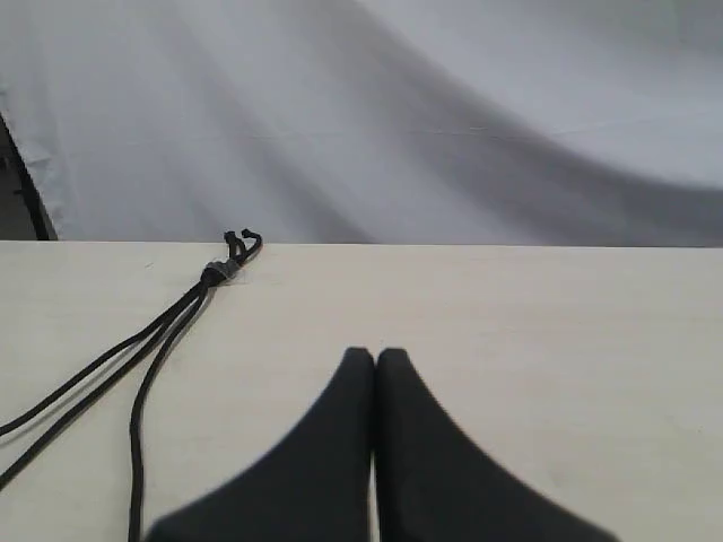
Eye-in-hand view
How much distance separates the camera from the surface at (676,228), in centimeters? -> 91.2 centimeters.
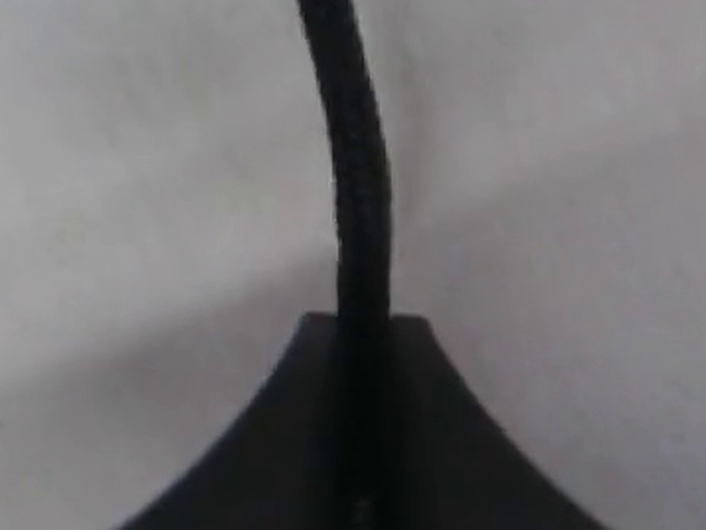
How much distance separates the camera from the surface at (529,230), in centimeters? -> 14.3 centimeters.
